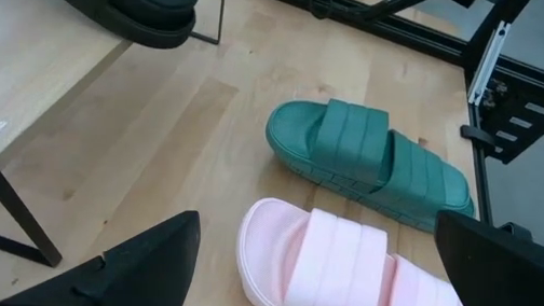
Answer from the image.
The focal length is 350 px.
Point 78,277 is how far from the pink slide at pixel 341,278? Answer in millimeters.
236
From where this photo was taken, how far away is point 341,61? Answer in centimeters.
61.3
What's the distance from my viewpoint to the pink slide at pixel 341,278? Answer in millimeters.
269
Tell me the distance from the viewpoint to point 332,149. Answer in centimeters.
36.6
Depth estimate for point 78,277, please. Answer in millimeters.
66
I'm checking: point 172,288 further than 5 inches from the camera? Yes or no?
no
